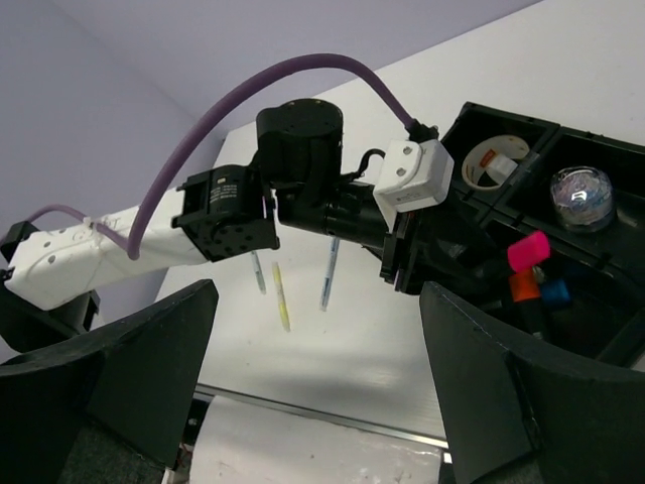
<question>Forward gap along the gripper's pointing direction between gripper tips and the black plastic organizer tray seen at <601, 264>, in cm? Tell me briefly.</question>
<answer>12.4 cm forward.</answer>
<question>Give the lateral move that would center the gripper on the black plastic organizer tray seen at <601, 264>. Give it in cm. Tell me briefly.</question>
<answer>Something like 24.1 cm right.</answer>
